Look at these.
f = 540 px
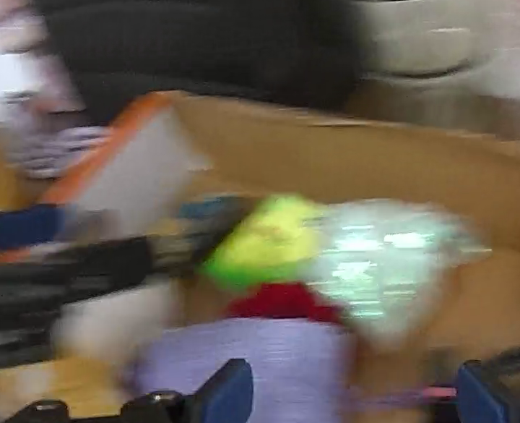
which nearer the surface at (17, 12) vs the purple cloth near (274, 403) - the purple cloth near (274, 403)
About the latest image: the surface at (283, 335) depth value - 9in
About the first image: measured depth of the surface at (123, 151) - 13in
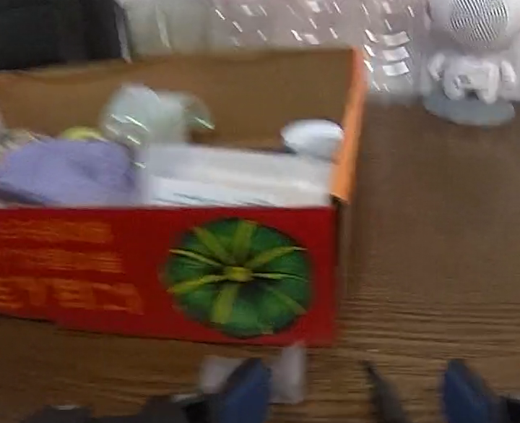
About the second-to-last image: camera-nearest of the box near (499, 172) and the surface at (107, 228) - the box near (499, 172)
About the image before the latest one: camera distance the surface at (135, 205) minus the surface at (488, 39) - 3in
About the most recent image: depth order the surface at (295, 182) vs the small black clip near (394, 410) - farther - the surface at (295, 182)
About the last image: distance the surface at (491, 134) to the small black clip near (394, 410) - 11in
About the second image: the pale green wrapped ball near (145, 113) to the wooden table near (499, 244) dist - 9in
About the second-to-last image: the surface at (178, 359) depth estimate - 9in
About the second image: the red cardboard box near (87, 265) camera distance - 8in
